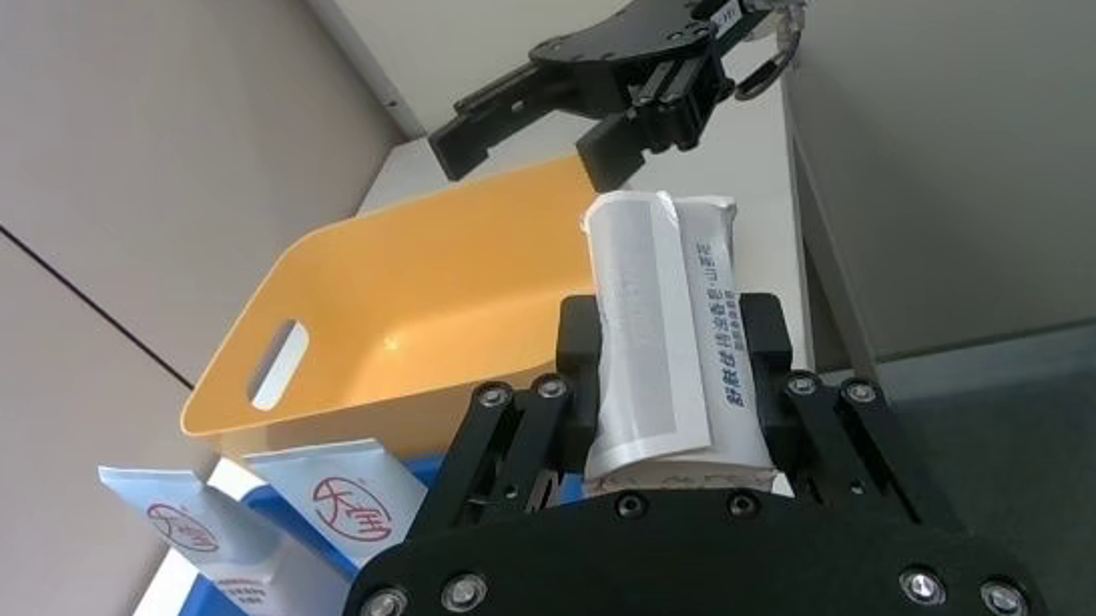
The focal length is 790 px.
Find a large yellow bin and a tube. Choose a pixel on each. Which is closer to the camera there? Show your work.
Large yellow bin: pixel (424, 297), depth ≈ 58.5 cm
Tube: pixel (263, 568), depth ≈ 41.7 cm
Compare the depths: 41.7 < 58.5
Answer: tube
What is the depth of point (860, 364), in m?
1.317
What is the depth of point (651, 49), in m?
0.279
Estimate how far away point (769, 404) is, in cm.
14.8
